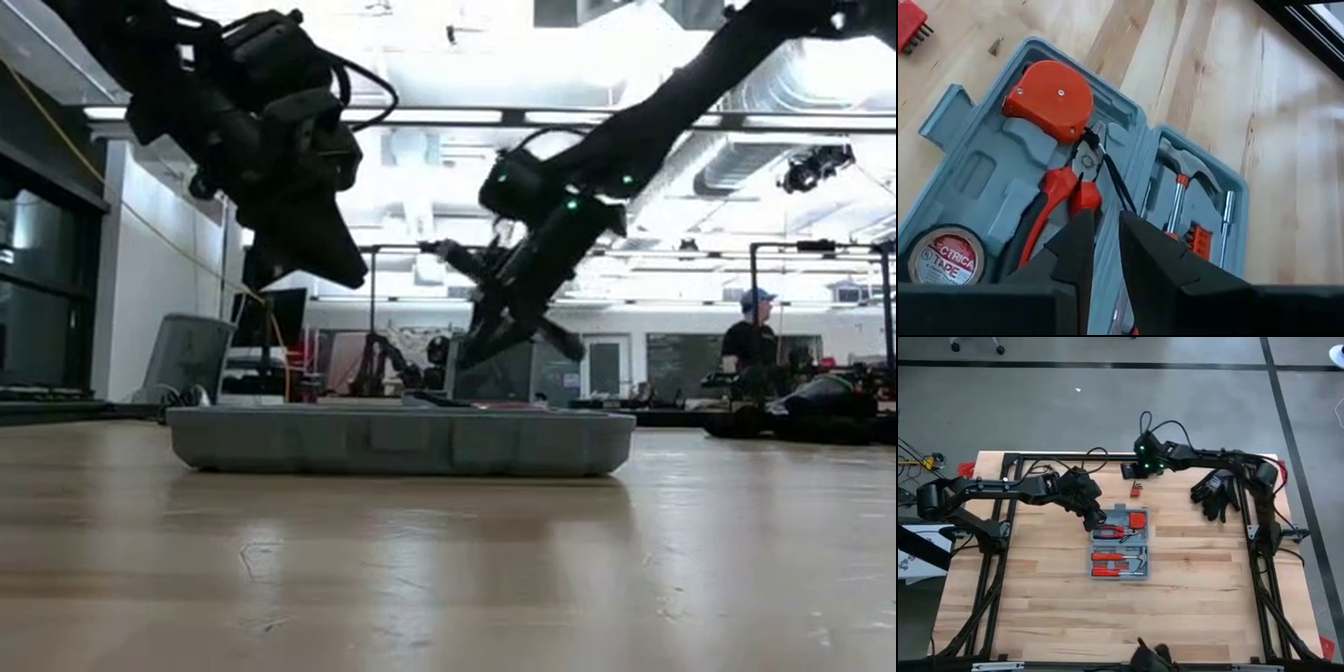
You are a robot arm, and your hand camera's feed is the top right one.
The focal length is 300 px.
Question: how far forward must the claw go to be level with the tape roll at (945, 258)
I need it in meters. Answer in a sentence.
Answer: Along the tool axis, the tape roll at (945, 258) sits beyond the tool tip by 0.051 m.

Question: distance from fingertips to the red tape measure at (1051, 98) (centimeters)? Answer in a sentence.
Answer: The separation between the fingertips and the red tape measure at (1051, 98) measures 13.9 cm.

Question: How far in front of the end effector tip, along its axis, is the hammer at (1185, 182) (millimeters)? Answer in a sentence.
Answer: Only counting the approach direction, the hammer at (1185, 182) is forward of the fingertip plane by 154 mm.

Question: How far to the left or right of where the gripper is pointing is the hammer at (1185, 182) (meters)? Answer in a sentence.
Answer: In the left-right direction, the hammer at (1185, 182) is displaced from the claw by 0.087 m right.

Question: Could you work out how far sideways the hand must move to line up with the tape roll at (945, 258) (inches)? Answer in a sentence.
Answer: The left-right offset of the tape roll at (945, 258) with respect to the end effector is 3.5 in left.

